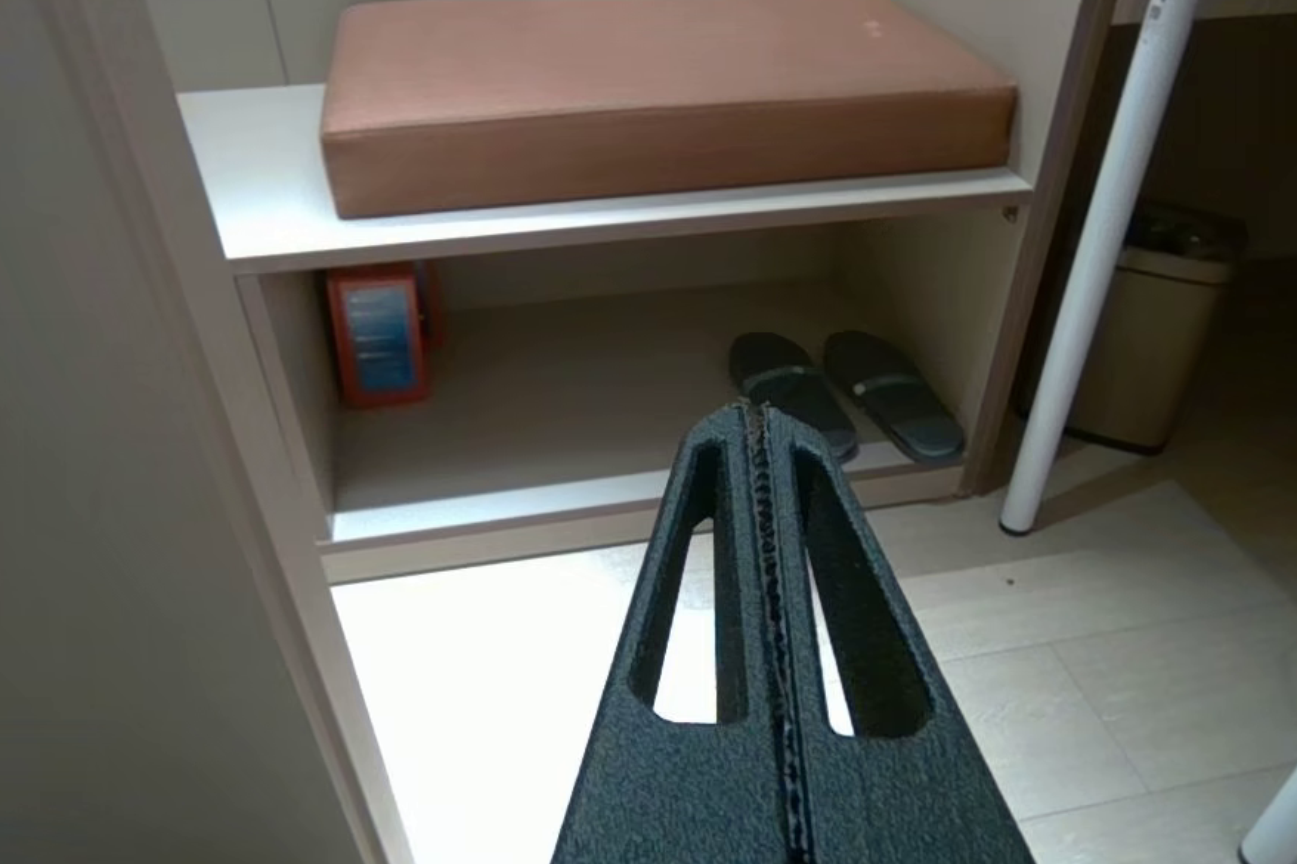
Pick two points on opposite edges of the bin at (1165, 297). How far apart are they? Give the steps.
Physical size ≈ 33.0 cm
Edges: (1116, 447), (1194, 211)
Size in the image = √((1194 - 1116)² + (447 - 211)²) = 249 px
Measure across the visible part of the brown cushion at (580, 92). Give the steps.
Physical size ≈ 68.6 cm
Edges: (324, 113), (983, 61)
Size in the image = √((983 - 324)² + (113 - 61)²) = 661 px
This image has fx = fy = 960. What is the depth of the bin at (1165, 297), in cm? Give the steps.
Distance from the camera = focal length · physical size / size in the image = 960 · 33.0 / 249 = 127.2 cm
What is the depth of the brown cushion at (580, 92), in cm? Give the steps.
Distance from the camera = focal length · physical size / size in the image = 960 · 68.6 / 661 = 99.6 cm
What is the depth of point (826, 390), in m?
1.287
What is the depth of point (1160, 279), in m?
1.204
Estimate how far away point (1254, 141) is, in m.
1.697
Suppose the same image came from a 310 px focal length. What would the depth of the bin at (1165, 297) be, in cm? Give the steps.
Distance from the camera = focal length · physical size / size in the image = 310 · 33.0 / 249 = 41.1 cm
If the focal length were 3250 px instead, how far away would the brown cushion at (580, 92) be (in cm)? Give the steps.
Distance from the camera = focal length · physical size / size in the image = 3250 · 68.6 / 661 = 337.3 cm
